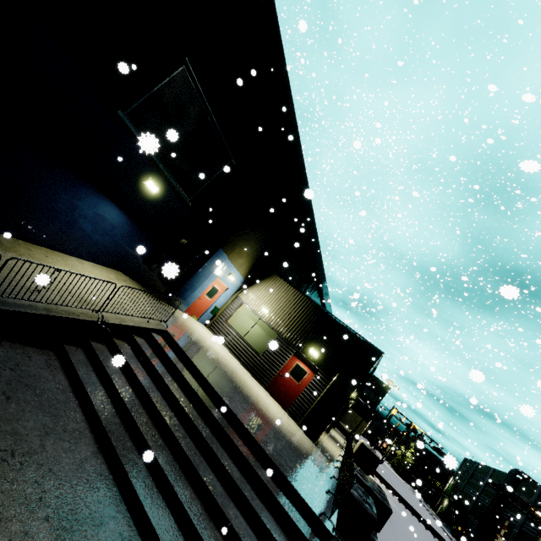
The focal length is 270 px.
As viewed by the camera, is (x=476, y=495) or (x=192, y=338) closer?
(x=192, y=338)

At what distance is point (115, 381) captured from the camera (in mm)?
6031

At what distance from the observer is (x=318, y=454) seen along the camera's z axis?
10.6 m

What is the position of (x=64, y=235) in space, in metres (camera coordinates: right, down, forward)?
(-6.29, -1.07, 8.27)

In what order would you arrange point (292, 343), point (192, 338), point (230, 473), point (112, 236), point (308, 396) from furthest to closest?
1. point (292, 343)
2. point (308, 396)
3. point (192, 338)
4. point (112, 236)
5. point (230, 473)

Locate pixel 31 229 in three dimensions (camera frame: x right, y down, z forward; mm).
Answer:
(-6704, -1151, 7594)

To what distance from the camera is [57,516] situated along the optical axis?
3.47m

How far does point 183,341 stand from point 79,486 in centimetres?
502

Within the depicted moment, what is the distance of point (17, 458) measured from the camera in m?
3.67

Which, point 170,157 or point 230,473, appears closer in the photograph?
point 230,473

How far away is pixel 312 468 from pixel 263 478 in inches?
129

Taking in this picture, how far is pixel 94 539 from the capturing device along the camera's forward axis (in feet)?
11.7

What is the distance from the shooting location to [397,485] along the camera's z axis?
5109 cm

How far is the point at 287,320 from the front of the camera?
14.7 metres

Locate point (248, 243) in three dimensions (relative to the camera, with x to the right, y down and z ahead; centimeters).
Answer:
(-120, -143, 1454)

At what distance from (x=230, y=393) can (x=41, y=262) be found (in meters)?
6.34

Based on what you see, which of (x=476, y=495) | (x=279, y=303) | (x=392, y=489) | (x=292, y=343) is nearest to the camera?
(x=292, y=343)

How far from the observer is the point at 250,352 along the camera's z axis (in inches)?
569

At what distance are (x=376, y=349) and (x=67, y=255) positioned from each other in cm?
1286

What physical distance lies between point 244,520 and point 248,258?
38.0 ft

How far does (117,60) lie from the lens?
6965 millimetres

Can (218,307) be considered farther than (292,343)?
Yes

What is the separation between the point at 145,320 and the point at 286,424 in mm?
6696
